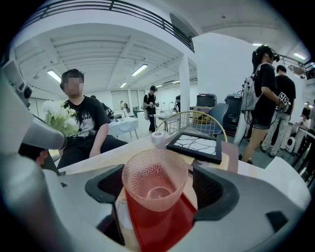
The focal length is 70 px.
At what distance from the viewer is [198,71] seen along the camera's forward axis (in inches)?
81.08

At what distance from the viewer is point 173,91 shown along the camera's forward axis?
4.639 metres

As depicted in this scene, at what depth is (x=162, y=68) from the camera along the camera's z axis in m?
2.690

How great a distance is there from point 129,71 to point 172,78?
2550mm

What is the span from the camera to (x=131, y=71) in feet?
9.469

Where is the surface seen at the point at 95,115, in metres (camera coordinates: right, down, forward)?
(-0.547, -0.114, 0.539)

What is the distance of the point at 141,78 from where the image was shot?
146.86 inches

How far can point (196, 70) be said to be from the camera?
2.697 m

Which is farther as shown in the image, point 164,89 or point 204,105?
point 164,89

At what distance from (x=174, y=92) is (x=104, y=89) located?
4.776m

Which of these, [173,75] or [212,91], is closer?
[212,91]

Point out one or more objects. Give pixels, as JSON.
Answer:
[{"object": "cup", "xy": [155, 179]}]

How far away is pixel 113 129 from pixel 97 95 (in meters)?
4.581

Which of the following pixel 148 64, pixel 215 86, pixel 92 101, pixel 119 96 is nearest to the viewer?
pixel 92 101

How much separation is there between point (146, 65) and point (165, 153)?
299.9 centimetres

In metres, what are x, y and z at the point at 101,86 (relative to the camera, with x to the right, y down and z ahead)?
(-3.666, -2.708, 3.800)

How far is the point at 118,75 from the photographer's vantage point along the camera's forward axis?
2.946m

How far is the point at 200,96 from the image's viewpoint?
72.53 inches
